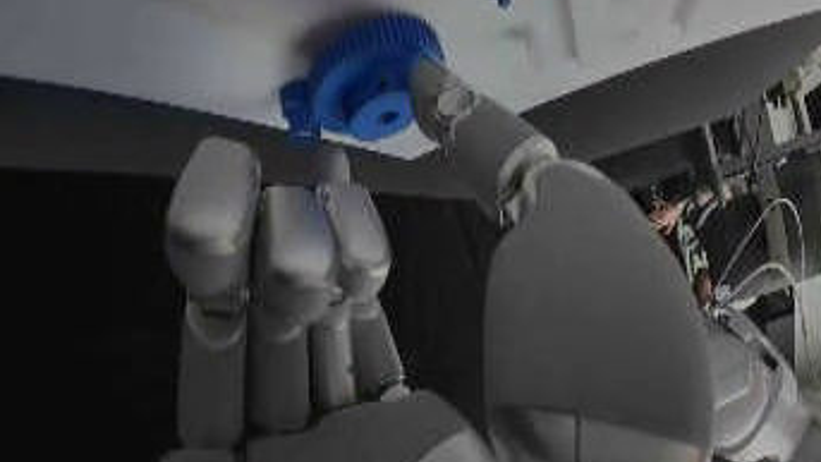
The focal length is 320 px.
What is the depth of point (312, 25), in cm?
11.4
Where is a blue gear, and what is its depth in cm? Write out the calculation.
Location: (360, 89)
Endpoints: (331, 47), (405, 128)
Span in the image = sqrt((405 - 331)^2 + (128 - 47)^2) = 110 px
Physical span ≈ 4.4 cm
Depth = focal length * physical span / span in the image = 320 * 4.4 / 110 = 12.8 cm
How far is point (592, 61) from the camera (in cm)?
17.8
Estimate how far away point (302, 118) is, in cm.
14.4
